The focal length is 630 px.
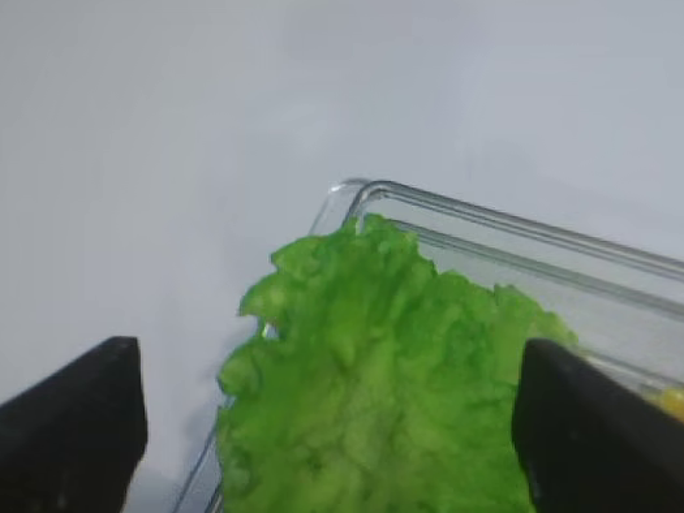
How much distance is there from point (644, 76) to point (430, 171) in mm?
99

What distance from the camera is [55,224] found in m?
0.308

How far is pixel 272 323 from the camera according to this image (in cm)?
16.2

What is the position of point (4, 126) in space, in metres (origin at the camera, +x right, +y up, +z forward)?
(-0.183, 0.070, 0.345)

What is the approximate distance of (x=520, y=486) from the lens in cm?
18.6

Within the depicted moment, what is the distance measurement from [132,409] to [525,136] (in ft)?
0.702

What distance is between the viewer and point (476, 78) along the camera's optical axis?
0.964ft

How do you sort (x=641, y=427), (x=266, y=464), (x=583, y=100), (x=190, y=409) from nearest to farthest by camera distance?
(x=641, y=427)
(x=266, y=464)
(x=190, y=409)
(x=583, y=100)

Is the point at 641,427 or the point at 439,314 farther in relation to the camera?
the point at 439,314

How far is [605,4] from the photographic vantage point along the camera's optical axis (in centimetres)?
29.6

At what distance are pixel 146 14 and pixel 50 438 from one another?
0.326 m

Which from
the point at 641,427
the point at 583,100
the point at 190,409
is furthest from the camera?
the point at 583,100

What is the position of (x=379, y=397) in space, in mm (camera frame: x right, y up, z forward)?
(11, -41, 184)

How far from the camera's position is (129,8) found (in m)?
0.365

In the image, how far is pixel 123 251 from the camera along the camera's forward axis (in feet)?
0.963

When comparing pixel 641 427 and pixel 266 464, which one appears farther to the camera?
pixel 266 464

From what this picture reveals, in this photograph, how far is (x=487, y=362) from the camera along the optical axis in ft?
0.654

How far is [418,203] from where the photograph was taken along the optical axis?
0.199 m

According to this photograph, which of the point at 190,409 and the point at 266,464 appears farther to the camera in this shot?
the point at 190,409

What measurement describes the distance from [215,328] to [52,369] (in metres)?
0.074

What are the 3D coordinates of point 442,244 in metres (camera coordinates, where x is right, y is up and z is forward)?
(0.033, 0.004, 0.209)

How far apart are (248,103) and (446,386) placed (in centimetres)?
18.6

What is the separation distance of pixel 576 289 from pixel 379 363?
0.071m
